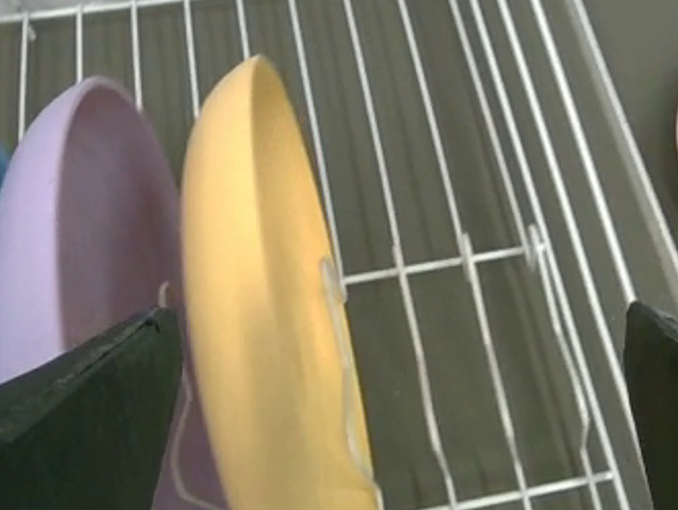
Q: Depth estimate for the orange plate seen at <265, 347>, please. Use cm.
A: 19.6 centimeters
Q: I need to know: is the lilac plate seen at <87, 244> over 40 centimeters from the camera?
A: no
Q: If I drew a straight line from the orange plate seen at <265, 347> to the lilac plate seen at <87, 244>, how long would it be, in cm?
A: 10.4 centimeters
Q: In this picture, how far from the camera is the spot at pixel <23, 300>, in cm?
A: 19.3 centimeters
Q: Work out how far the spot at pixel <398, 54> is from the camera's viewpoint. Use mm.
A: 455 millimeters
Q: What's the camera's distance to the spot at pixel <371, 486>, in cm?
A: 34.9 centimeters
